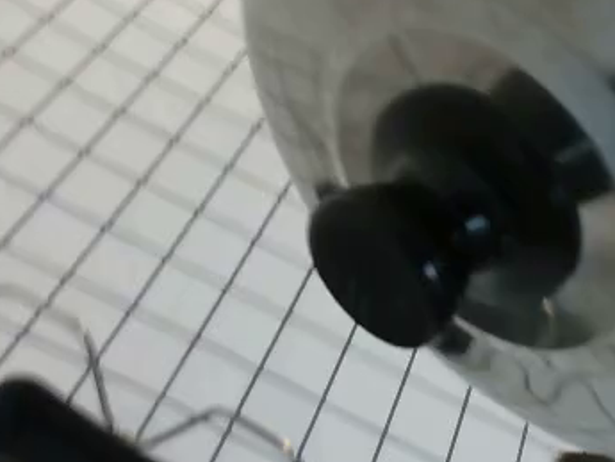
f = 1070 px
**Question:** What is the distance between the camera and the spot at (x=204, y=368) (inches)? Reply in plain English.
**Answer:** The estimated depth of the spot at (x=204, y=368) from the camera is 24.1 inches.

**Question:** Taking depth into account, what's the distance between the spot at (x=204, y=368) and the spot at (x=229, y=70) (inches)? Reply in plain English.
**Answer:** The 3D distance between the spot at (x=204, y=368) and the spot at (x=229, y=70) comes to 10.9 inches.

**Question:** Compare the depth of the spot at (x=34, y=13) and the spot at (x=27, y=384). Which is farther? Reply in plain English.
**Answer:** From the camera's viewpoint, the farther of the spot at (x=34, y=13) and the spot at (x=27, y=384) is the spot at (x=34, y=13).

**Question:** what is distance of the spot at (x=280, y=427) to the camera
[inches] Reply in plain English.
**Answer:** The spot at (x=280, y=427) lies at roughly 23.7 inches from the camera.

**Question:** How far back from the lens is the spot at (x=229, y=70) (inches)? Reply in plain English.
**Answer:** In this image, the depth of the spot at (x=229, y=70) is roughly 31.8 inches.

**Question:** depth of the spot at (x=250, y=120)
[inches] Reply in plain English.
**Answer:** The scene depth at the spot at (x=250, y=120) is 30.5 inches.

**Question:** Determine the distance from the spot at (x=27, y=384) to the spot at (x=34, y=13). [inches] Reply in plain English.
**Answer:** Between the spot at (x=27, y=384) and the spot at (x=34, y=13), the distance is 13.2 inches.

